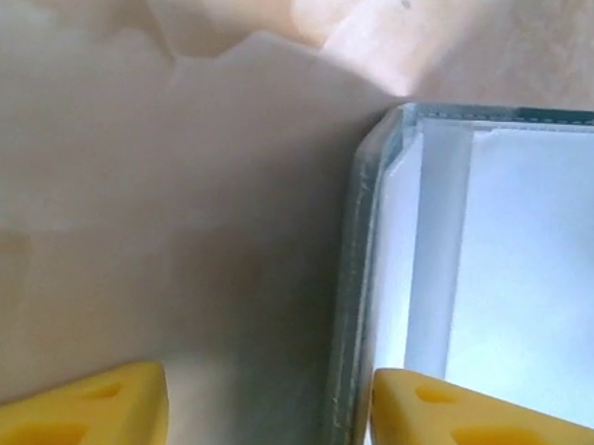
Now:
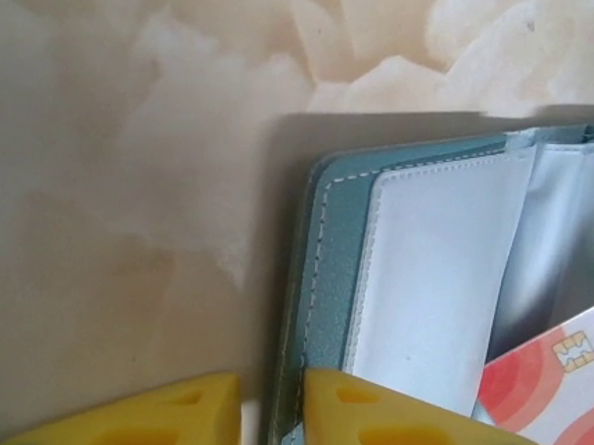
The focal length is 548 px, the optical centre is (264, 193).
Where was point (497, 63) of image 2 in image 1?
[374, 39]
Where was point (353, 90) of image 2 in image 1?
[217, 65]
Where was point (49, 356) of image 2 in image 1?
out of view
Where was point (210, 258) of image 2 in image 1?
[73, 239]
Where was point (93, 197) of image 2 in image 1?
out of view
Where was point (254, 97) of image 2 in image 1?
[105, 72]
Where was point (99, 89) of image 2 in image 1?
out of view
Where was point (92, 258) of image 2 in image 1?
out of view
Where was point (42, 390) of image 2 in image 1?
out of view
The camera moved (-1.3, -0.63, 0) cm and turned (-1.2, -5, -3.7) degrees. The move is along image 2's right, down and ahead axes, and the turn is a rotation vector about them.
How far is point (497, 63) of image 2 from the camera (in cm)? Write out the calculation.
Same point in image 1: (374, 39)
Lens distortion: small
Corrected for the turn = (374, 39) rotated by (1.2, 5, 3.7) degrees = (436, 32)
Disparity in x = 436 − 497 = -61 px
Pixels from centre = 436 − 264 = 172 px
Depth = (focal length × move right − pixels from centre × move ahead) / disparity = (548 × (-1.3) − 172 × 0) / (-61) = (-712.4 − 0) / (-61) = -712.4 / (-61) = 11.7 cm
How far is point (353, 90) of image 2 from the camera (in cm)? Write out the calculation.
Same point in image 1: (217, 65)
Lens distortion: small
Corrected for the turn = (217, 65) rotated by (1.2, 5, 3.7) degrees = (274, 52)
Disparity in x = 274 − 353 = -79 px
Pixels from centre = 274 − 264 = 10 px
Depth = (focal length × move right − pixels from centre × move ahead) / disparity = (548 × (-1.3) − 10 × 0) / (-79) = (-712.4 − 0) / (-79) = -712.4 / (-79) = 9.0 cm
